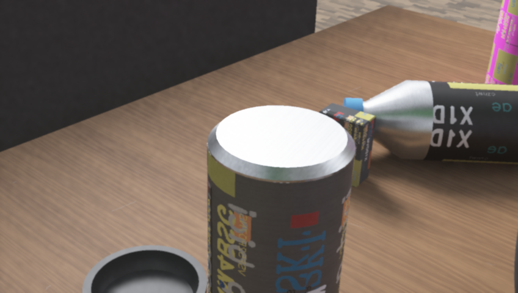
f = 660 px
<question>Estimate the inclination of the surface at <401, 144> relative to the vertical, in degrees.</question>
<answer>16</answer>
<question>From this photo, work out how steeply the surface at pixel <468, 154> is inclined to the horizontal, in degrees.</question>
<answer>63</answer>
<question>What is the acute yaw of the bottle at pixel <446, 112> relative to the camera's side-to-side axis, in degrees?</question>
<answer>2</answer>
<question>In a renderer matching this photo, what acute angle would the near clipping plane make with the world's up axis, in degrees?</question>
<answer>29</answer>
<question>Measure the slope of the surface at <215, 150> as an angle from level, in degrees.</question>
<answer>45</answer>
